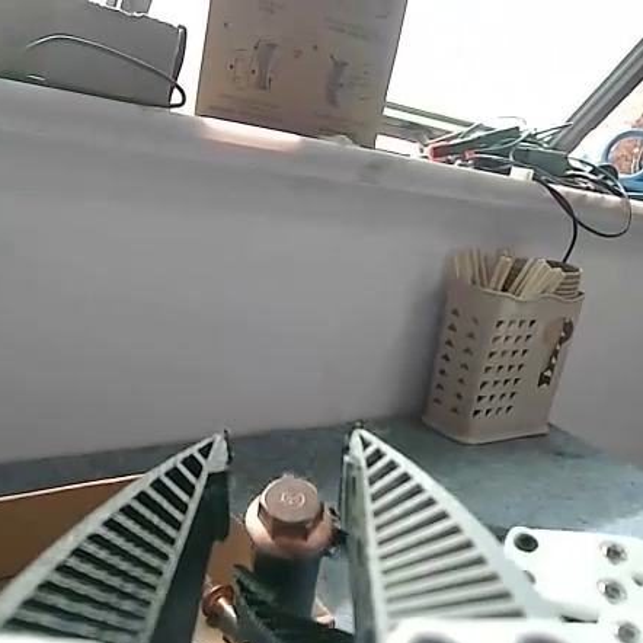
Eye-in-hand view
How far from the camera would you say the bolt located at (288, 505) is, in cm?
Roughly 15.5 cm
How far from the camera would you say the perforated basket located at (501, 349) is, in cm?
Roughly 63.5 cm
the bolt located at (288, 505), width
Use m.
Roughly 0.015 m
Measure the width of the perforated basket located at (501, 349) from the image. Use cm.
Roughly 13.7 cm
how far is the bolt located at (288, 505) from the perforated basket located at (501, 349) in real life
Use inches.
Roughly 20.8 in
